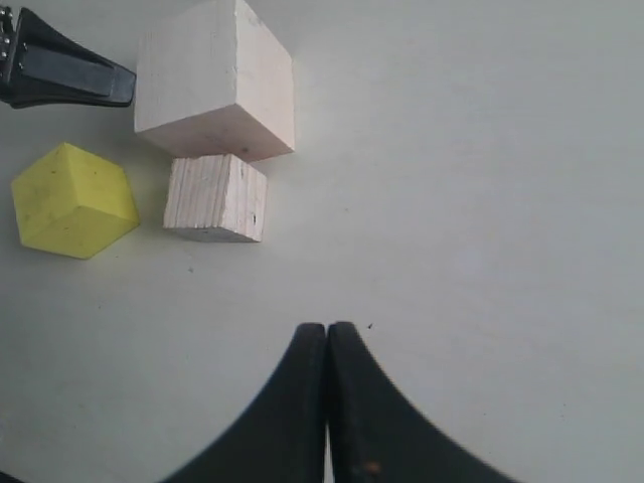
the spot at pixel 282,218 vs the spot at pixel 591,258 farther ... the spot at pixel 282,218
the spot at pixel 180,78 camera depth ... 0.31 metres
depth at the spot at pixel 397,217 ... 0.32 metres
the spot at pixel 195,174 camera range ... 0.33 metres
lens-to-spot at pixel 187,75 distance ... 0.31 metres
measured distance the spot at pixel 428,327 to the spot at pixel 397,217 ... 0.07 metres
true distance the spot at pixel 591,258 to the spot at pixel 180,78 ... 0.26 metres
